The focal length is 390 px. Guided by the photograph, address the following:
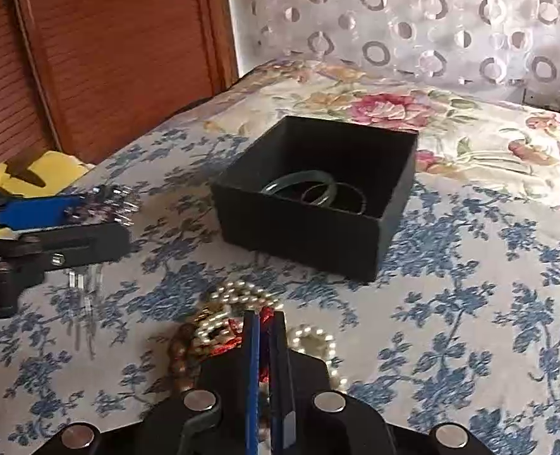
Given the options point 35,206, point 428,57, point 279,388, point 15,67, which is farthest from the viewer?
point 428,57

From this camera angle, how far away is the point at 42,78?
78.9cm

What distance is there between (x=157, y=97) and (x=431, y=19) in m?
1.47

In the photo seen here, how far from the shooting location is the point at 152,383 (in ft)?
0.71

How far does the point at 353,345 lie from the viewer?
9.01 inches

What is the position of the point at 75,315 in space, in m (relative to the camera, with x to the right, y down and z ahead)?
(-0.156, 0.068, 0.264)

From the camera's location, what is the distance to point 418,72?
194.0 centimetres

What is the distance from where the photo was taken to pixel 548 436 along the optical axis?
157 mm

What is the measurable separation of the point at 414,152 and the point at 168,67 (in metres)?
1.12

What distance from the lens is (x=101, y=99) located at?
0.99 metres

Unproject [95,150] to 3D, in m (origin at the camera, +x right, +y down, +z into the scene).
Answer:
(-0.529, -0.222, 1.015)

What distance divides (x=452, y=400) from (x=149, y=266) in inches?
9.53

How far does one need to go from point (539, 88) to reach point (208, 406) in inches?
87.72

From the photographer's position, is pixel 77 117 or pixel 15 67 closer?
pixel 15 67

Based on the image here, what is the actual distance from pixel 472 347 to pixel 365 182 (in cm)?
18.1

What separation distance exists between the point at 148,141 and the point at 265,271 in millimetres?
301

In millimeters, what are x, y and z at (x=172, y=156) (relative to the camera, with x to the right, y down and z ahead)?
(-127, -85, 448)

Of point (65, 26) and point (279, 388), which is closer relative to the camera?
point (279, 388)

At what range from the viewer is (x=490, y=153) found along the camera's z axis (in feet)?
3.09

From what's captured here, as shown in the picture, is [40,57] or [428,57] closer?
[40,57]

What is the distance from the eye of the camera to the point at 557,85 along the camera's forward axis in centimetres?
155.5

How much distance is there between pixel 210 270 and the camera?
29.1 cm

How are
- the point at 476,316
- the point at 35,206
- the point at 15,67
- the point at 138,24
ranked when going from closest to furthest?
1. the point at 35,206
2. the point at 476,316
3. the point at 15,67
4. the point at 138,24
